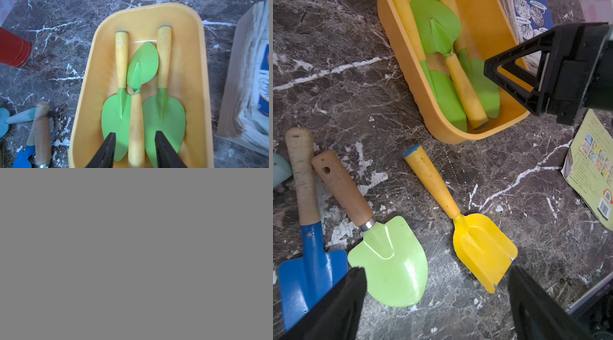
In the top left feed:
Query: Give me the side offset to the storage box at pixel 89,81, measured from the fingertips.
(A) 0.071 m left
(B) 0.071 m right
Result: (A)
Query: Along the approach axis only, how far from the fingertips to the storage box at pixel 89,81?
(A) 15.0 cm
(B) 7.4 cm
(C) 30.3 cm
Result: (B)
